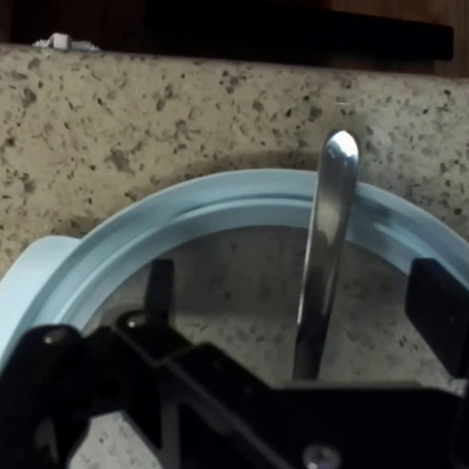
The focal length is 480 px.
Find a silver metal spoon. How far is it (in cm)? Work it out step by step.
Pixel: (325, 247)
Edges: (305, 253), (340, 258)
Size in the image = √((340 - 305)² + (258 - 253)²) = 35 px
Physical size ≈ 1.1 cm
Depth = focal length · physical size / size in the image = 480 · 1.1 / 35 = 15.1 cm
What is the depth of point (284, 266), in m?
0.166
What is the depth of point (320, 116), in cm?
18.0
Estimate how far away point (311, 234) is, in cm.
15.6
